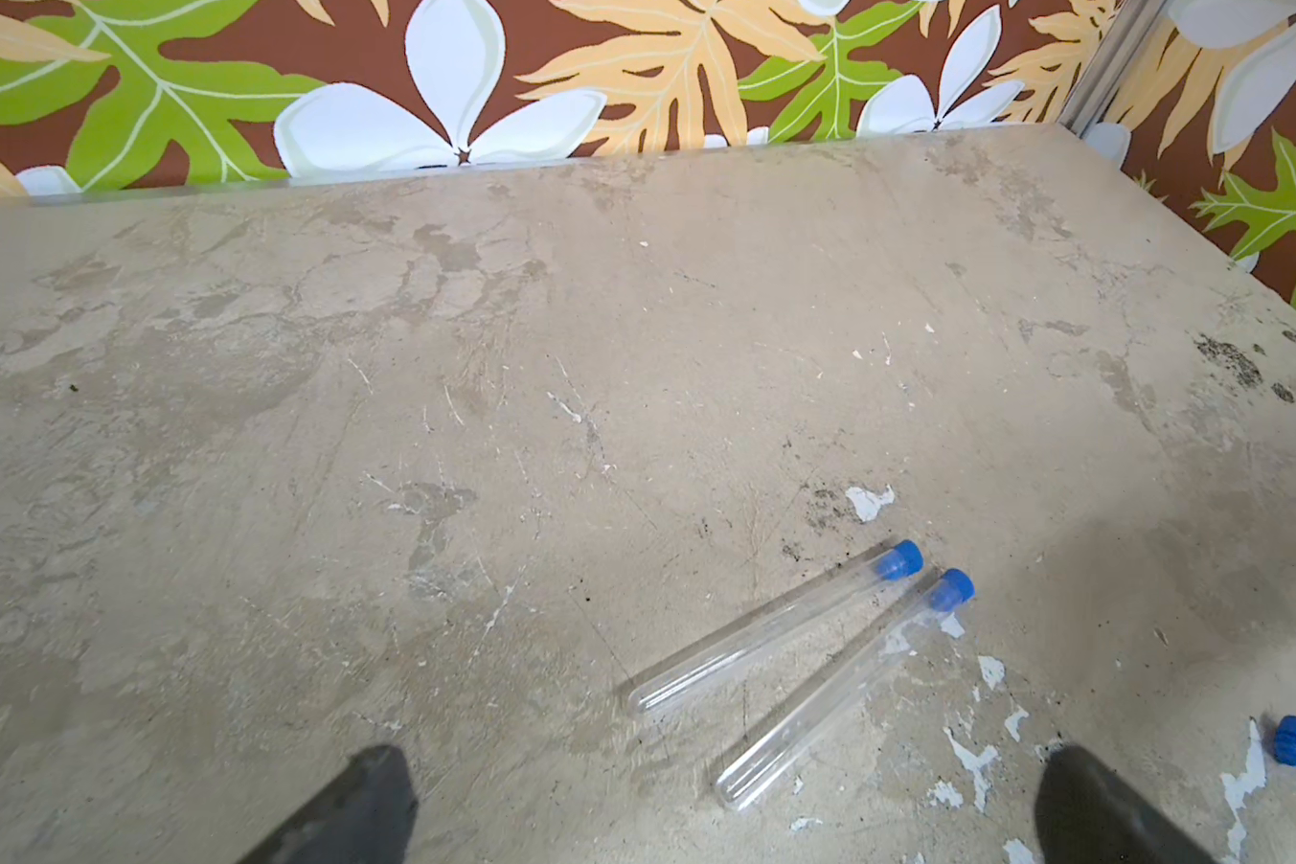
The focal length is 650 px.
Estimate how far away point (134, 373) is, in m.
0.31
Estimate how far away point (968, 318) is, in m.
0.48
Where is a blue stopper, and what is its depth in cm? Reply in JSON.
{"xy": [1295, 741], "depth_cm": 31.4}
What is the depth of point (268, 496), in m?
0.29
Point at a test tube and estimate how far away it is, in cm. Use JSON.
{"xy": [835, 697], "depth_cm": 28.8}
